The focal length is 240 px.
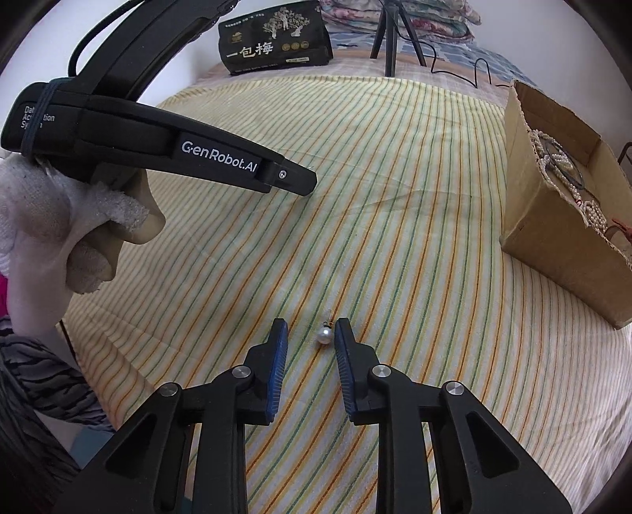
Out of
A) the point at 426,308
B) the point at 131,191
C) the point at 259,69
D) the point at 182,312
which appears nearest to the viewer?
the point at 131,191

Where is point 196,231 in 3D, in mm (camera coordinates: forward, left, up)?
(174, 89, 25)

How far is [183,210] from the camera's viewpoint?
0.19 metres

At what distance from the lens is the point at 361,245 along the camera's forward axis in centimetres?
14.4

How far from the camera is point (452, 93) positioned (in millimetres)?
240

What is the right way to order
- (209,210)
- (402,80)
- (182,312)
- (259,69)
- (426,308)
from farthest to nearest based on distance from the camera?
(259,69) → (402,80) → (209,210) → (182,312) → (426,308)

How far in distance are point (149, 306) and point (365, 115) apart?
0.876ft

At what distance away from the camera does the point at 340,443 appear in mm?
93

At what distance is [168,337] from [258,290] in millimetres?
70

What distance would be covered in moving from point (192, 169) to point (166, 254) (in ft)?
0.41

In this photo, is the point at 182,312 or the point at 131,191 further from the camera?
the point at 182,312

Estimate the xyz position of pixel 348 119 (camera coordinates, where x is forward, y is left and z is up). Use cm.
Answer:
(21.7, -3.8, 14.7)

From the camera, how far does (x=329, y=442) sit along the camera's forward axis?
0.308 ft

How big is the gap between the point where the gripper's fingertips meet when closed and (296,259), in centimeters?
4.4

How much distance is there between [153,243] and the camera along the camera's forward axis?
0.18 metres

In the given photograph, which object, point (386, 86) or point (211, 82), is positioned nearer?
point (386, 86)

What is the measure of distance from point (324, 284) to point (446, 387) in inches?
3.42

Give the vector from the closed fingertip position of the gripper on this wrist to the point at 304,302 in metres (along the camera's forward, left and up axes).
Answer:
(0.004, 0.005, 0.015)

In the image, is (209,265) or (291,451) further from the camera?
(209,265)

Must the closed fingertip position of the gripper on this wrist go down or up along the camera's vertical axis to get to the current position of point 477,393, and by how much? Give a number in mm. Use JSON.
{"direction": "down", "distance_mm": 31}

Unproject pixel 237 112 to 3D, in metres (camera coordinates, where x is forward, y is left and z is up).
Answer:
(0.270, 0.098, 0.201)

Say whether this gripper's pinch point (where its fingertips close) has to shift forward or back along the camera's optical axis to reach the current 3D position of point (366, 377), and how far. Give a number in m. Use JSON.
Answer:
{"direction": "back", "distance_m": 0.055}

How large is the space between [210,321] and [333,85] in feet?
1.10

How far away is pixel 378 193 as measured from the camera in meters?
0.16

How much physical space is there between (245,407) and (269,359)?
2.4 cm

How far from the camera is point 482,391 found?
0.09m

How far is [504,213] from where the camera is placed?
0.14 meters
